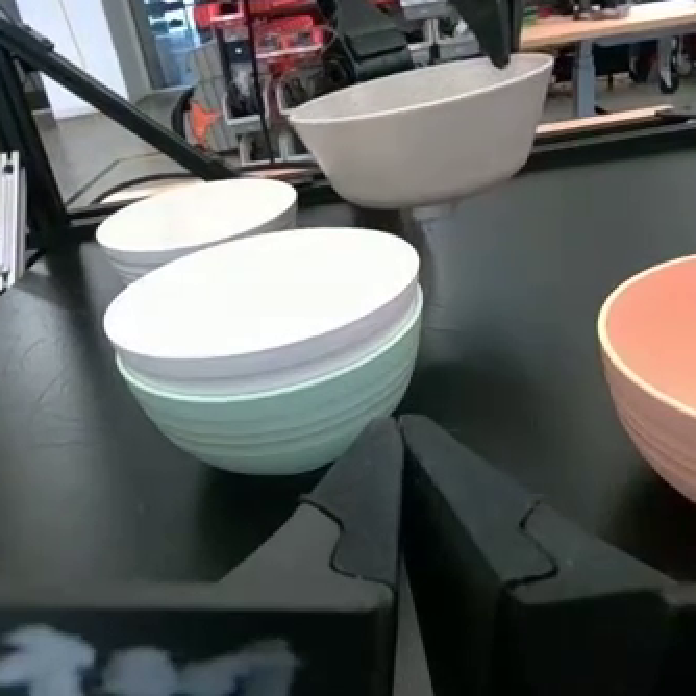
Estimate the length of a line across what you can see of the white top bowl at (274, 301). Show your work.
Actual size ≈ 13.8 cm
Opposite edges: (105, 329), (415, 289)
Size in the image = √((415 - 105)² + (329 - 289)²) = 313 px
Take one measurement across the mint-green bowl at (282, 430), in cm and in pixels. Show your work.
Actual size ≈ 11.2 cm
Opposite edges: (159, 428), (408, 377)
Size in the image = √((408 - 159)² + (428 - 377)²) = 254 px
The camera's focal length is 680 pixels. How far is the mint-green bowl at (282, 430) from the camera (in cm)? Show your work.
Distance from the camera = focal length × actual size / size in the image = 680 × 11.2 / 254 = 30.0 cm
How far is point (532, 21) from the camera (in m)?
2.404
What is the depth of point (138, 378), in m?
0.286
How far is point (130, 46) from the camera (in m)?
4.737
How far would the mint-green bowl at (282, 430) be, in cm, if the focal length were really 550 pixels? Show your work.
Distance from the camera = focal length × actual size / size in the image = 550 × 11.2 / 254 = 24.3 cm
